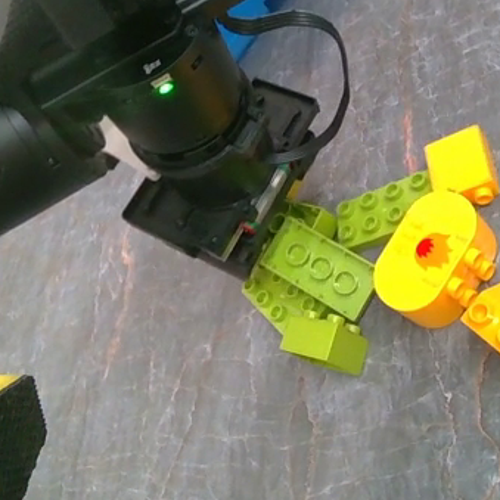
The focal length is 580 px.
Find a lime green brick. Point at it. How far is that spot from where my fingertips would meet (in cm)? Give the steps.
Where the fingertips would meet: pixel (321, 403), depth ≈ 9.4 cm
Lime green brick: pixel (332, 342), depth ≈ 28.3 cm
Forward = object depth - fingertip depth = 28.3 - 9.4 = 18.9 cm
Right of the fingertips ≈ 0.8 cm
Down from the fingertips ≈ 4.0 cm
Distance = √(forward² + right² + down²) = √(18.9² + 0.8² + 4.0²) = 19.3 cm
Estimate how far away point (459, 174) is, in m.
0.305
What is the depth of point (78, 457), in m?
0.397
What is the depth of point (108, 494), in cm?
36.5
